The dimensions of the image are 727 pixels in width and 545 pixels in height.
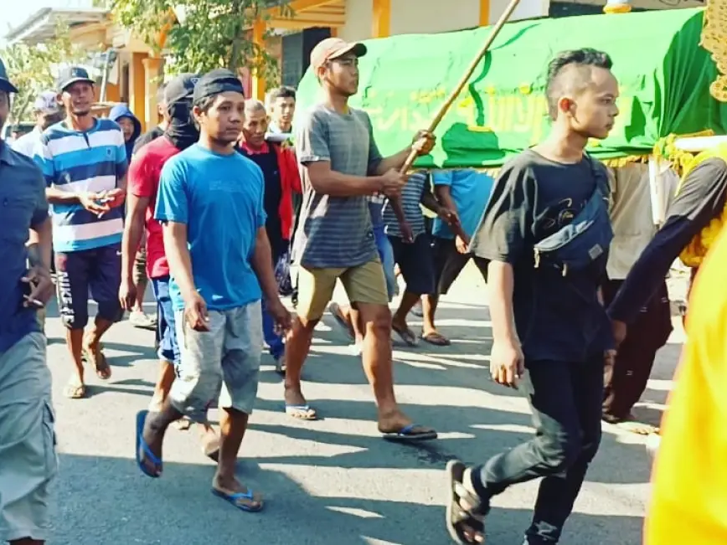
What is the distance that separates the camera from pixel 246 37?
520 inches

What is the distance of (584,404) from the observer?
3.68 m

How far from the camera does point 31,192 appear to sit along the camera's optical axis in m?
3.63

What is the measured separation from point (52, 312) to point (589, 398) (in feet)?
21.6

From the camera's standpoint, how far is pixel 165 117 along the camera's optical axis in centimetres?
552

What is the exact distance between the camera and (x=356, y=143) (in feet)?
17.4

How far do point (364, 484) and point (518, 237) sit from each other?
174 cm

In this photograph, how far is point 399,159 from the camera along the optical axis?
17.1 ft

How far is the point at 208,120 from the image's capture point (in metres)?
4.30

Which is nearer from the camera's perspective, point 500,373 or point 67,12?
point 500,373

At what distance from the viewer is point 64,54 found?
24969 millimetres

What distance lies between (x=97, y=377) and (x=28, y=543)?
3501 mm

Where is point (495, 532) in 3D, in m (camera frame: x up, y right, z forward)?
(-1.07, 0.54, 4.23)

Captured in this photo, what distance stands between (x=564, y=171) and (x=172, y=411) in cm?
195

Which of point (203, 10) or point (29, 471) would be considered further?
point (203, 10)

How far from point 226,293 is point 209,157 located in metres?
0.57

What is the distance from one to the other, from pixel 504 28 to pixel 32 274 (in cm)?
371

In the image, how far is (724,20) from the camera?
450 cm

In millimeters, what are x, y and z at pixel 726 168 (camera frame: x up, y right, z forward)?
(363, 1268, 3582)

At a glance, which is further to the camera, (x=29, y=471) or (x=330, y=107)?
(x=330, y=107)

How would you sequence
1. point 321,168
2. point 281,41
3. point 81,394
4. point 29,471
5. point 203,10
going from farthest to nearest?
point 281,41 → point 203,10 → point 81,394 → point 321,168 → point 29,471

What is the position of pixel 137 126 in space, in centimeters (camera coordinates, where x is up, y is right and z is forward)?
(134, -207, 942)

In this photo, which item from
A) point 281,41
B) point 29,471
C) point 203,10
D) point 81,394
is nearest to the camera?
point 29,471
